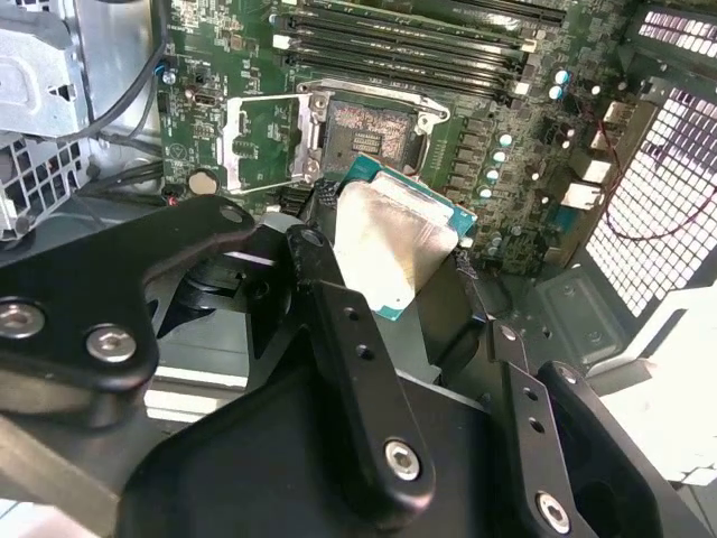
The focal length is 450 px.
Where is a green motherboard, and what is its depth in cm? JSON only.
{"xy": [472, 95], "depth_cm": 28.9}
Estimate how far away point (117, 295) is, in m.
0.068
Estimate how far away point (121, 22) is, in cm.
28.1
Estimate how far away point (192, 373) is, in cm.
23.2
